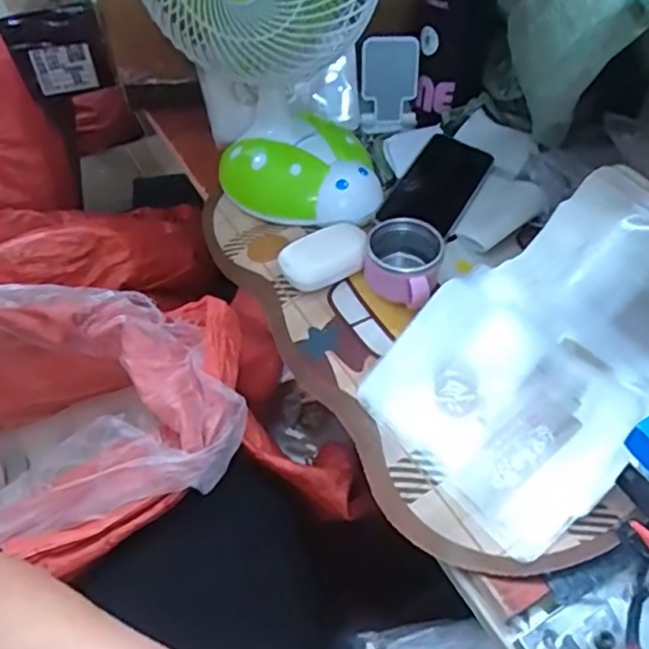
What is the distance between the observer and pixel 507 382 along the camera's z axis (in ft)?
1.572

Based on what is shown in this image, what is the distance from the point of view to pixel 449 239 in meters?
0.619

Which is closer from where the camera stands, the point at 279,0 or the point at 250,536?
the point at 279,0

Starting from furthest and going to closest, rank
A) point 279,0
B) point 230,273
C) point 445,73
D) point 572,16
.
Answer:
point 445,73
point 230,273
point 279,0
point 572,16

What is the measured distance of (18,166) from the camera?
905 millimetres

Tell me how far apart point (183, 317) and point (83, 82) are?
39.7 cm

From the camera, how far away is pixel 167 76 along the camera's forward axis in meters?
0.721

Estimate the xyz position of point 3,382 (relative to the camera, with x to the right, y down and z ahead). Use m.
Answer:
(-0.343, 0.062, 0.652)

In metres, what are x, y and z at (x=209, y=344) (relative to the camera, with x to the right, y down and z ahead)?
(-0.107, 0.019, 0.568)

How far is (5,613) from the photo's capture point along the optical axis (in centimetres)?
31.7

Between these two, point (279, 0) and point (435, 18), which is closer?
point (279, 0)

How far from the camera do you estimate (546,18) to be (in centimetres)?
44.9

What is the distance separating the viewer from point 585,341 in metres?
0.486

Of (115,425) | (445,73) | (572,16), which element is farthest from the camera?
(445,73)

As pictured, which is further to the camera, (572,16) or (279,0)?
(279,0)

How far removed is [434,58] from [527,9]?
8.63 inches

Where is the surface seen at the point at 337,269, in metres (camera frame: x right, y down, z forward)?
(0.012, -0.051, 0.572)

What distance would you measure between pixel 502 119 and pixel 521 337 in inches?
13.48

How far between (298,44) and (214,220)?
201 millimetres

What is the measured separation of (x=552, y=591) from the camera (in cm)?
40.5

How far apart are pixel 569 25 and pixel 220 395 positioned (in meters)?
0.401

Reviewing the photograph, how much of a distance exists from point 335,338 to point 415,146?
26.1cm

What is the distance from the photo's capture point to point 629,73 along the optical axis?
1.894 ft
